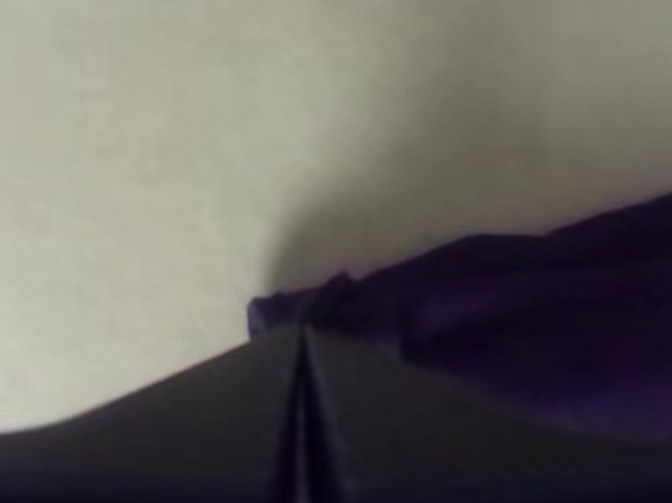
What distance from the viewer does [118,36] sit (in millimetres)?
158

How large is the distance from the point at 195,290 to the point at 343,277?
3.8cm

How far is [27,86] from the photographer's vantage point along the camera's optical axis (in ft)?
0.49

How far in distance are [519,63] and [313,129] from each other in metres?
0.07

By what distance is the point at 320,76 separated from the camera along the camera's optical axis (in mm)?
172

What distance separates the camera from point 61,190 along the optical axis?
0.15m

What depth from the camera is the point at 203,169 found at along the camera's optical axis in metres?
0.16

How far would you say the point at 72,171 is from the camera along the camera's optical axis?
154mm

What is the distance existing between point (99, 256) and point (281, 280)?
4.7 cm

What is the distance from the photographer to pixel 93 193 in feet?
0.51

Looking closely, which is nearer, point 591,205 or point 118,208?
point 118,208

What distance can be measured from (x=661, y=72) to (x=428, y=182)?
4.11 inches

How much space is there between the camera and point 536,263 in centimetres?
18.3

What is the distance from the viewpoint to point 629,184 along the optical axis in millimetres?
199

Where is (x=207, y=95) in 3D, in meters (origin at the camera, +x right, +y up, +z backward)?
(-0.033, 0.040, -0.164)

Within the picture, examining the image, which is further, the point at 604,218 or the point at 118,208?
the point at 604,218

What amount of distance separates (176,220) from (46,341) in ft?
0.15

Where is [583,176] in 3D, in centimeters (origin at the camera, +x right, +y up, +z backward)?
(7.8, 2.2, -19.4)

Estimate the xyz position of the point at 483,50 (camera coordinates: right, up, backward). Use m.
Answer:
(0.045, 0.060, -0.186)
